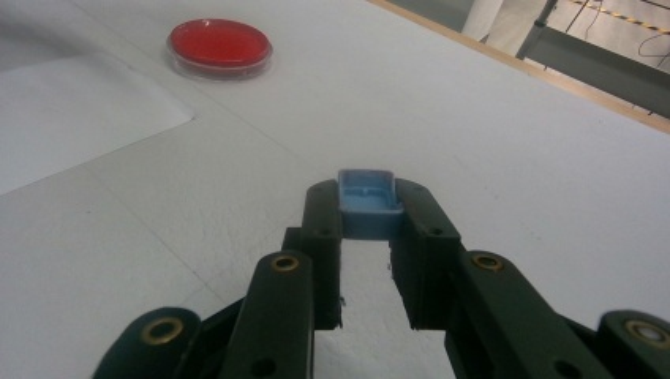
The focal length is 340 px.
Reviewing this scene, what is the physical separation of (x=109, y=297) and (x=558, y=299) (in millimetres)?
209

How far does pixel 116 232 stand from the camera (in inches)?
6.17

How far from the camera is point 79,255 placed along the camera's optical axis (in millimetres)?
146

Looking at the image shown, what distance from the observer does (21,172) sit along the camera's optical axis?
6.65 inches

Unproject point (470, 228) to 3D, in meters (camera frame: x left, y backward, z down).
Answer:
(-0.079, -0.199, 0.022)

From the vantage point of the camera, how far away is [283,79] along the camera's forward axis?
0.897ft

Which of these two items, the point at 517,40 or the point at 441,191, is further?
the point at 517,40

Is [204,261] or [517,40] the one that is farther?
[517,40]

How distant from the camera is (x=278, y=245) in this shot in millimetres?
168

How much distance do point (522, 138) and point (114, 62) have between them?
319 millimetres

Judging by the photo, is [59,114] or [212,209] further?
[59,114]

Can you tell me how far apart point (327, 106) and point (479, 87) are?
16.4cm

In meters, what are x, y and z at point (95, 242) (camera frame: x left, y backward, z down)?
(0.106, -0.152, 0.023)

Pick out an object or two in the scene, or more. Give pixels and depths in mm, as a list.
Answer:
- small blue lid (367, 202): 86 mm

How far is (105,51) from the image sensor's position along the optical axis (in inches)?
10.03

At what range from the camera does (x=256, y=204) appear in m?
0.184

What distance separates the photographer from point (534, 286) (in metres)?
0.177

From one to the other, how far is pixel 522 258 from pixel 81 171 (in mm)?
240
